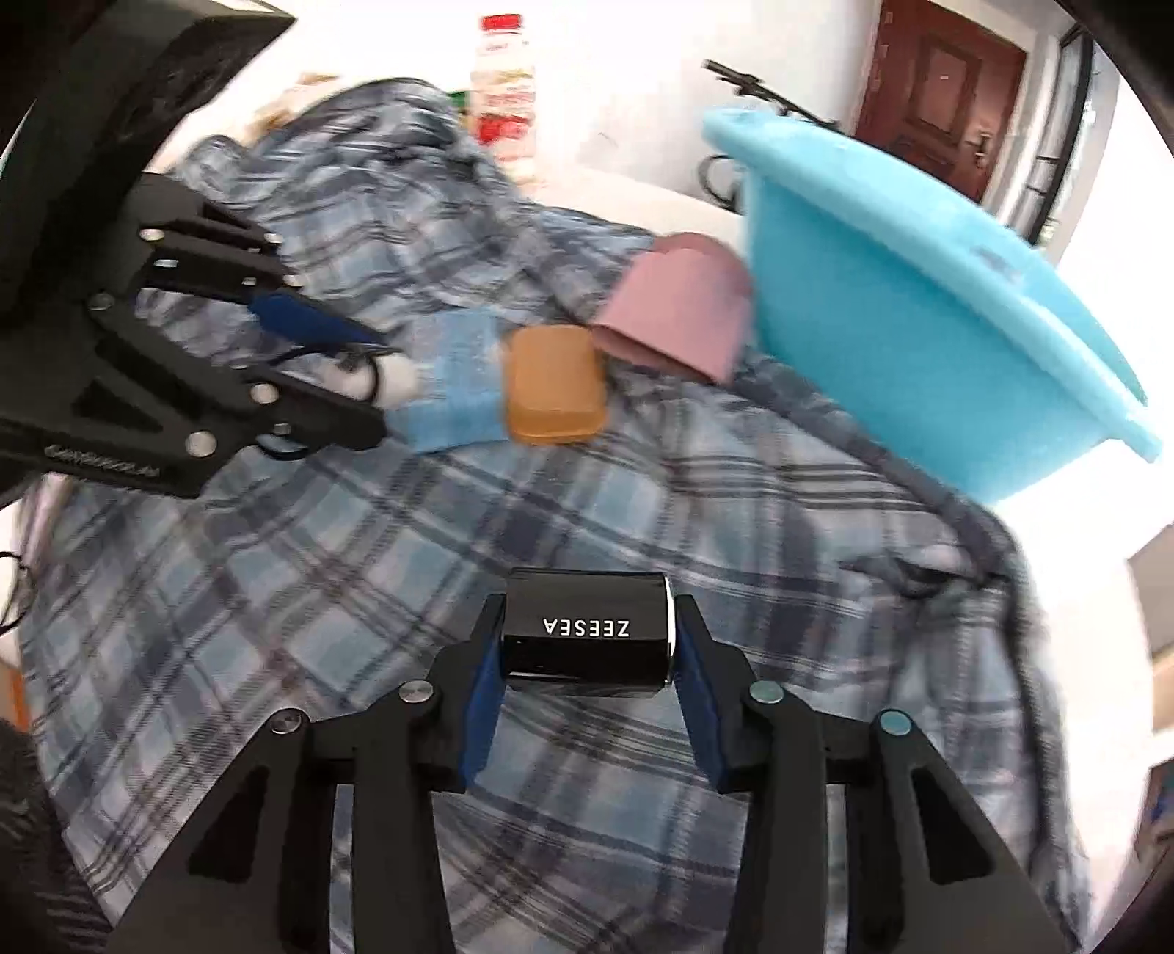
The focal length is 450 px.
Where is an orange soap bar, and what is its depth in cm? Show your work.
Position in the image: (556, 395)
Edge pixels: (504, 386), (604, 383)
Apparent size = sqrt((604 - 504)^2 + (386 - 383)^2) = 100 px
Real size ≈ 4.2 cm
Distance from the camera = focal length * real size / apparent size = 450 * 4.2 / 100 = 18.9 cm
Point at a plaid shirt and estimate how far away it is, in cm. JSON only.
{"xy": [312, 584], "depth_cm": 13.6}
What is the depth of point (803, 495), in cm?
14.6
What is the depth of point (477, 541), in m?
0.161
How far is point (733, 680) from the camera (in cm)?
8.0
